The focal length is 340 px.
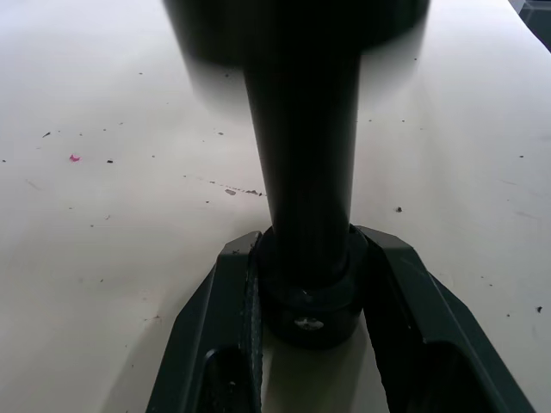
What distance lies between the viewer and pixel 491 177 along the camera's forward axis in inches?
5.55

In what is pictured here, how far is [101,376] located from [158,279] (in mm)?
30

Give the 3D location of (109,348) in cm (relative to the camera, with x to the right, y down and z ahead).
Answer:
(-4.6, 4.0, 9.2)

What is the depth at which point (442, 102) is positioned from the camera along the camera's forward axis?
7.17 inches

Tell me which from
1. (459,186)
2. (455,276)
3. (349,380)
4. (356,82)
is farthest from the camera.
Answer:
(459,186)

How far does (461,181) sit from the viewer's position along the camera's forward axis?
0.139 metres

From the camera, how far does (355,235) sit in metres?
0.082

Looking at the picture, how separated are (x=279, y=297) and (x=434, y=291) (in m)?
0.032

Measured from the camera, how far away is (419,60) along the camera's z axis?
208mm

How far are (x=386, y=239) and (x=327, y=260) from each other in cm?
1.8

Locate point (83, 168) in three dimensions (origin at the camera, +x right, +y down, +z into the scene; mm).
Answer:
(-83, -15, 146)

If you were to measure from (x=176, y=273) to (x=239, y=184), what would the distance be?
45mm

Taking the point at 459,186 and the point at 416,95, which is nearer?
the point at 459,186

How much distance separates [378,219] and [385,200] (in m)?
0.011

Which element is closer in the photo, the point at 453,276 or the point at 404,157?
the point at 453,276

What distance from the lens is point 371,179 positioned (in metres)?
0.140

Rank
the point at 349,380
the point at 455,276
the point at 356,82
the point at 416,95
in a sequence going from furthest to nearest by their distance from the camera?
the point at 416,95 > the point at 455,276 > the point at 349,380 > the point at 356,82

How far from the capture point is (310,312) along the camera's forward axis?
0.240ft

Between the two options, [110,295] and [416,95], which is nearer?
[110,295]

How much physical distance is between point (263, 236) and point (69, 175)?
10.4 cm

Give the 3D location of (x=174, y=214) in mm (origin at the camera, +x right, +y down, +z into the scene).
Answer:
(-37, 4, 125)

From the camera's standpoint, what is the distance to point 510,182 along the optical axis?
0.454 ft

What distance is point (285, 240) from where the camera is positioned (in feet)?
0.231
